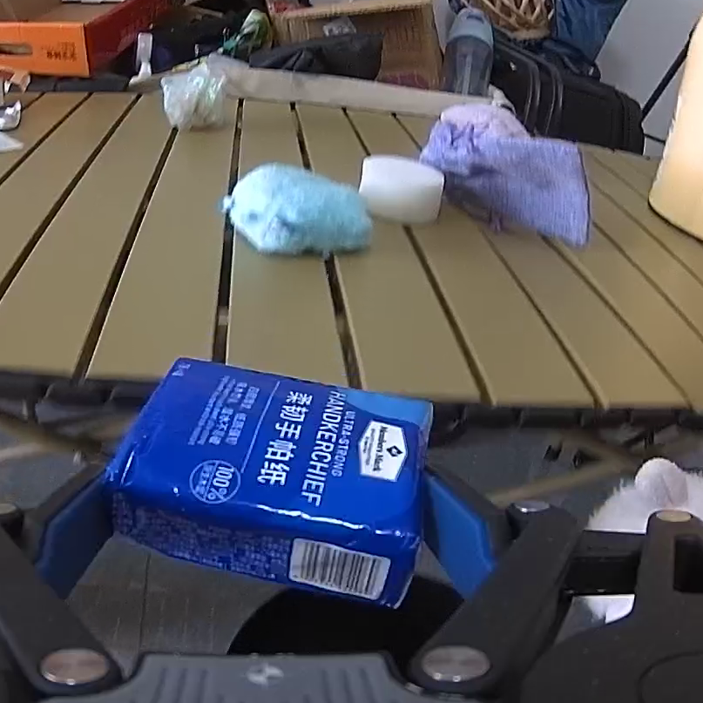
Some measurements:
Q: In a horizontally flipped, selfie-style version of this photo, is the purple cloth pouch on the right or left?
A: Left
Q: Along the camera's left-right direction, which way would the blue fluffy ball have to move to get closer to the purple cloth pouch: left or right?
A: Right
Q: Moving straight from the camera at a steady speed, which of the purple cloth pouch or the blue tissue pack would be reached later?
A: The purple cloth pouch
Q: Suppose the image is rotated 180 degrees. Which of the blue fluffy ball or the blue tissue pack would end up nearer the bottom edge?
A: The blue fluffy ball
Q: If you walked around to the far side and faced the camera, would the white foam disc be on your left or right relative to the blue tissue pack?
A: Left
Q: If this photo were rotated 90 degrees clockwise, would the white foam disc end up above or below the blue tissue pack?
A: Below
